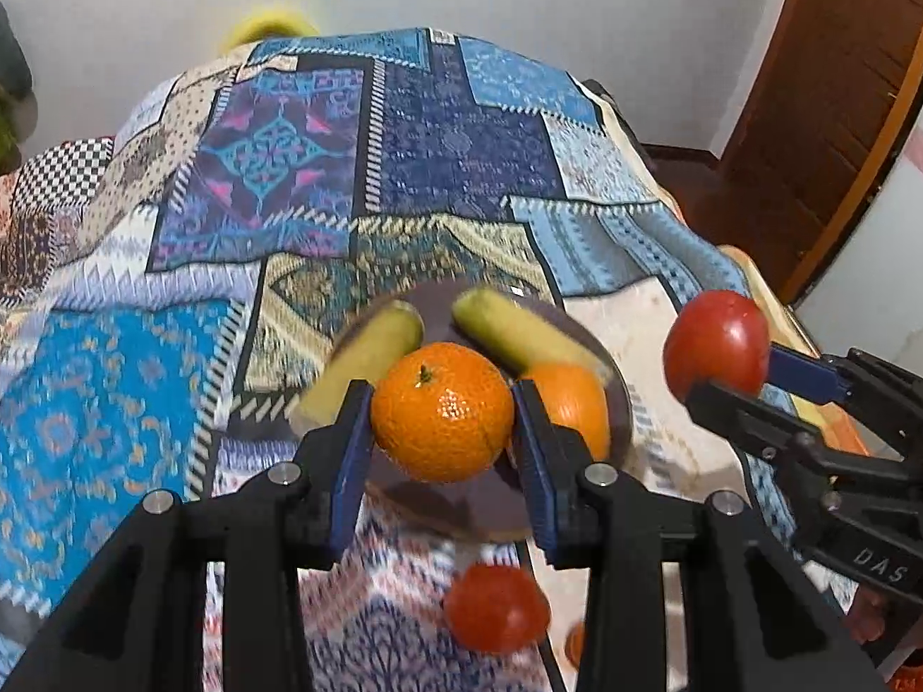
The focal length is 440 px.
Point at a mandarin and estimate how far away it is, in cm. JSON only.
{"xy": [442, 421], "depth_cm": 9.7}
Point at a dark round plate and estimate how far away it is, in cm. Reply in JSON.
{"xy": [493, 507], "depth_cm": 20.8}
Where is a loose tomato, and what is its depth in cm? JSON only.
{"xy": [495, 606], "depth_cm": 14.4}
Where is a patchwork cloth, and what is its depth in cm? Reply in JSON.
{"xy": [113, 412], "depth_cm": 21.4}
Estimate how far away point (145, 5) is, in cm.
84.0
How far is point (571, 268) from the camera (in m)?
0.372
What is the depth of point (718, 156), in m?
1.972
